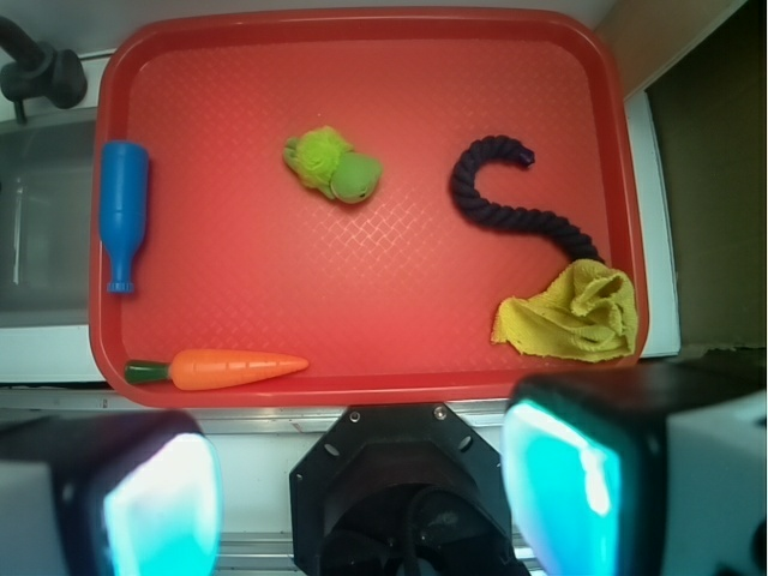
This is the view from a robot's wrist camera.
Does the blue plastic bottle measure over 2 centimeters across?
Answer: yes
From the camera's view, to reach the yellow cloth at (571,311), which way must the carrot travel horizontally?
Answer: right
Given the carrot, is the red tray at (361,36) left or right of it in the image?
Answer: right
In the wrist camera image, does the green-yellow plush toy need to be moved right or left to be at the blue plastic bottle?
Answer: left
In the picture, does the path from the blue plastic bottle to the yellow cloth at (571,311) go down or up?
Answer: down
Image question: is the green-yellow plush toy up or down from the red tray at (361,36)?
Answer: down
